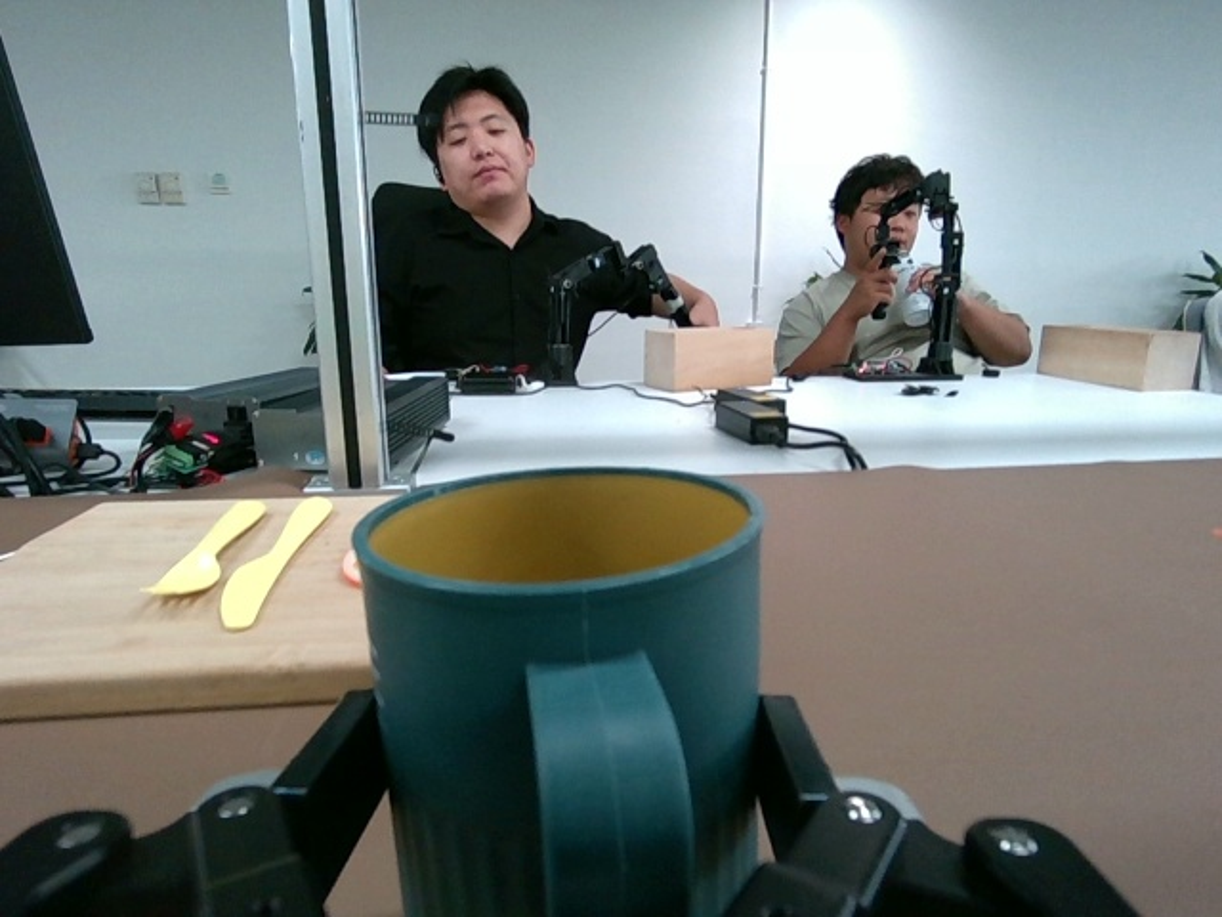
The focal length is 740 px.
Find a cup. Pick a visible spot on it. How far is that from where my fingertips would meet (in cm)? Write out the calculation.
Where the fingertips would meet: pixel (570, 746), depth ≈ 16.4 cm
Cup: pixel (562, 616), depth ≈ 10.5 cm
Ahead = object depth - fingertip depth = 10.5 - 16.4 = -5.9 cm
Right of the fingertips ≈ 0.3 cm
Down from the fingertips ≈ -4.1 cm
Total distance = √(ahead² + right² + down²) = √((-5.9)² + 0.3² + (-4.1)²) = 7.2 cm
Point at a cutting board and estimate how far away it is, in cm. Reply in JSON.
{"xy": [90, 644], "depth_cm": 30.4}
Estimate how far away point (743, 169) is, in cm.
352.2
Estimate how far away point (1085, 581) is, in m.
0.411
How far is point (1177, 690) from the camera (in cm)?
30.2
